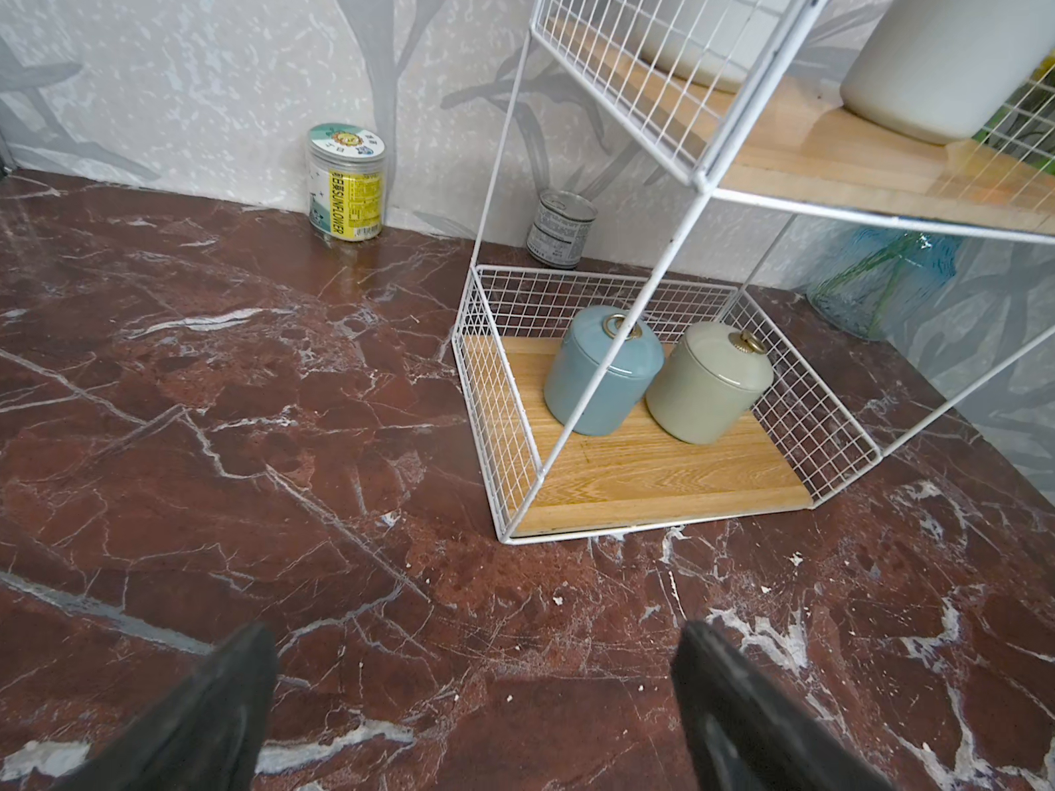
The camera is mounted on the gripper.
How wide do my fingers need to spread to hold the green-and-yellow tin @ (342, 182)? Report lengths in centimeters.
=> roughly 7.9 centimeters
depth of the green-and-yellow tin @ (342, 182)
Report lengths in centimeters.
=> roughly 45.4 centimeters
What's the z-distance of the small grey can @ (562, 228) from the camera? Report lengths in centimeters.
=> roughly 53.9 centimeters
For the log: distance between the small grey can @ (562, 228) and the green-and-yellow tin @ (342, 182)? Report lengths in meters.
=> roughly 0.255 meters
